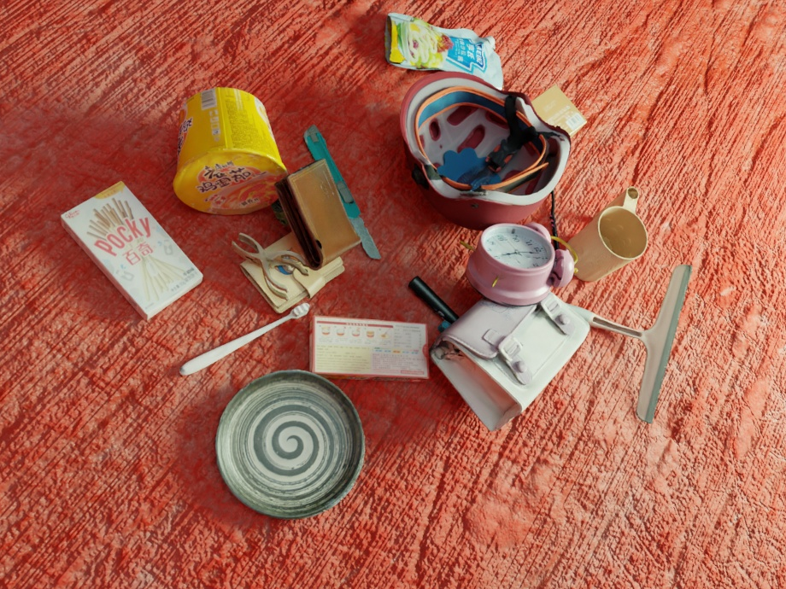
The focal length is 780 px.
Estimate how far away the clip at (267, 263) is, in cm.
98.8
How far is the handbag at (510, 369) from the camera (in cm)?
104.5
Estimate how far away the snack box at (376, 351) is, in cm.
102.0
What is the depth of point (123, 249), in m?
0.934
